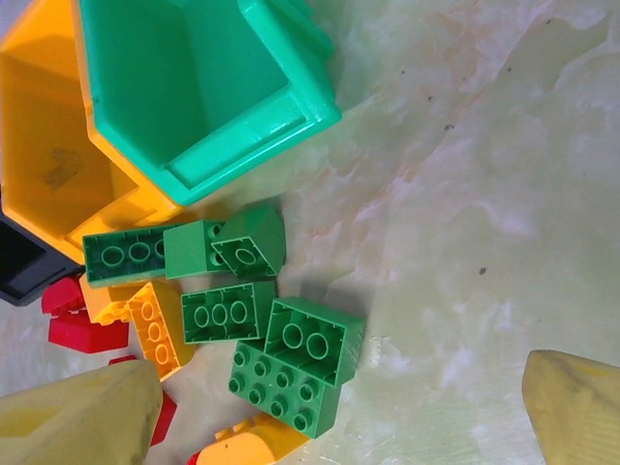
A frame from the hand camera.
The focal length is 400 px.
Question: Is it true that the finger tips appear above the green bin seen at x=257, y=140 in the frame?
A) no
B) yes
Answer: A

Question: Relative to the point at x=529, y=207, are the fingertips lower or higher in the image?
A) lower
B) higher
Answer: A

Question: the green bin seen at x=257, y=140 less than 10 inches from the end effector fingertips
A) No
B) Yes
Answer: B

